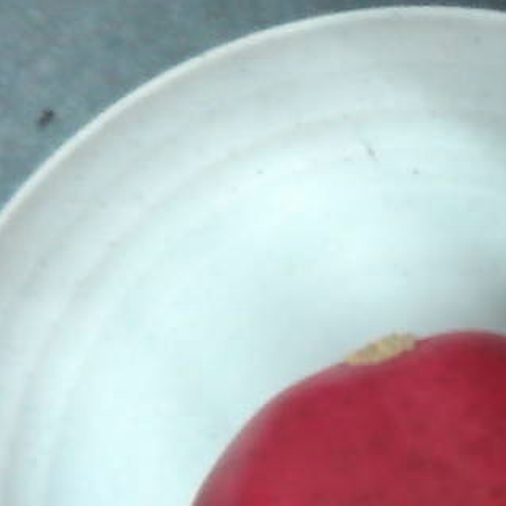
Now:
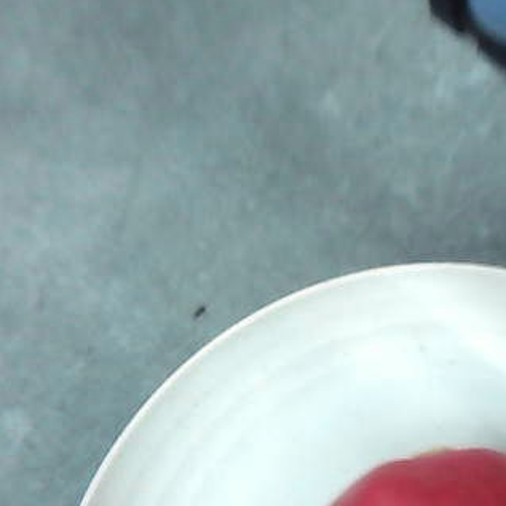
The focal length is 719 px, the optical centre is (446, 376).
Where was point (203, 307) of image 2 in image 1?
[50, 111]
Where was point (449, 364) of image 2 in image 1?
[412, 177]
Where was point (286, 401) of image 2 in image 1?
[180, 247]
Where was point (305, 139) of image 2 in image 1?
out of view
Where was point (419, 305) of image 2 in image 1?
[357, 84]
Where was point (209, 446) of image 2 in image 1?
[77, 321]
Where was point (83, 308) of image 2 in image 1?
out of view
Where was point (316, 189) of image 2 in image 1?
out of view
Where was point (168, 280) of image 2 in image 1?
out of view
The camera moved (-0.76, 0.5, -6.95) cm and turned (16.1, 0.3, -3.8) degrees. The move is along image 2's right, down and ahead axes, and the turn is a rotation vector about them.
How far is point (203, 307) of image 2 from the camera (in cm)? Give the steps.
Same point in image 1: (50, 111)
Lens distortion: small
Corrected for the turn = (50, 111) rotated by (-16.1, -0.3, 3.8) degrees = (81, 300)
Parallax in x = 81 - 203 = -122 px
Pixels from centre = 81 - 446 = -365 px
Depth = (focal length · move right - pixels from centre · move ahead) / parallax = (719 · (-0.76) - (-365) · (-6.95)) / (-122) = (-546.44 - 2536.75) / (-122) = -3083.19 / (-122) = 25.3 cm
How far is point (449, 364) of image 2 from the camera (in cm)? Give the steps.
Same point in image 1: (412, 177)
Lens distortion: small
Corrected for the turn = (412, 177) rotated by (-16.1, -0.3, 3.8) degrees = (416, 382)
Parallax in x = 416 - 449 = -33 px
Pixels from centre = 416 - 446 = -30 px
Depth = (focal length · move right - pixels from centre · move ahead) / parallax = (719 · (-0.76) - (-30) · (-6.95)) / (-33) = (-546.44 - 208.5) / (-33) = -754.94 / (-33) = 22.9 cm
